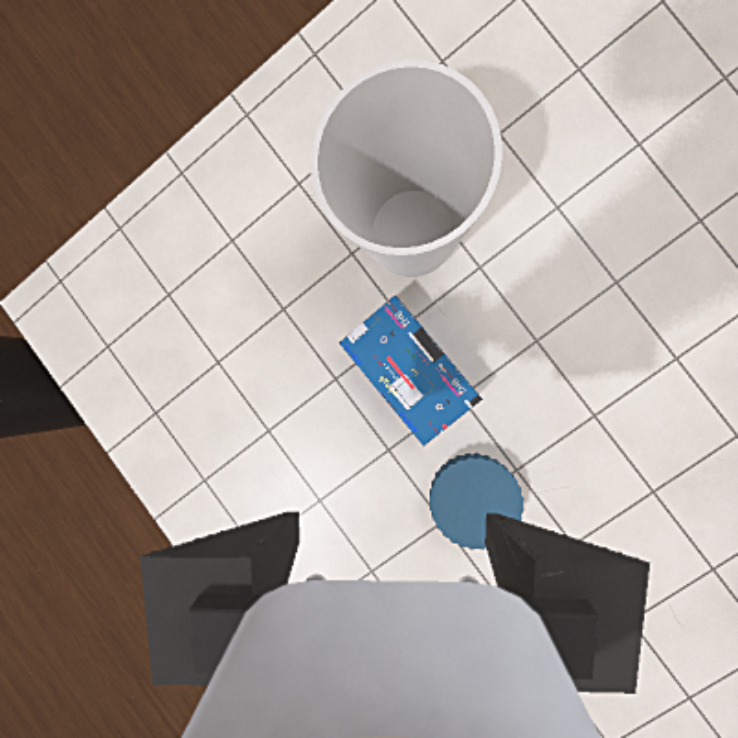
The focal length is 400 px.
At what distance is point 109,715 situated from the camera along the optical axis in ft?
3.547

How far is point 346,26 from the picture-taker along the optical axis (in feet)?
0.887

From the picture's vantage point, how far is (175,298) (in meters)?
0.286

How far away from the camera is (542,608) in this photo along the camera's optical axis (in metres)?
0.086

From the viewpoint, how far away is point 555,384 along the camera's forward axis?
246 mm

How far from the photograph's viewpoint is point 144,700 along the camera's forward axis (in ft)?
3.496

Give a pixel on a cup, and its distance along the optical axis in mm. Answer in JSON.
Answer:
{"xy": [406, 162], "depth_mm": 232}

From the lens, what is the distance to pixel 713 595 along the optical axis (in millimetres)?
230

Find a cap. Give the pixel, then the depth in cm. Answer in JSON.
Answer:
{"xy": [472, 496], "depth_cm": 23.8}

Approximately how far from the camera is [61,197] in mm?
1117

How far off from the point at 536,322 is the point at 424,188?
11.0 cm

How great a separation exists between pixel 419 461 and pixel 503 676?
0.202 metres

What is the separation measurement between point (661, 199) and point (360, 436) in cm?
23.7

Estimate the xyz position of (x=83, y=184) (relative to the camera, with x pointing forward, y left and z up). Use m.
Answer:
(1.107, 0.745, 0.480)

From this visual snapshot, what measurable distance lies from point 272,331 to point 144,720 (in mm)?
1376

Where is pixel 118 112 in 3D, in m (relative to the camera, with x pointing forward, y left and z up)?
(1.094, 0.642, 0.657)

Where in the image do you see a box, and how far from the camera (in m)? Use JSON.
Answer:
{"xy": [410, 371], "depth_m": 0.233}
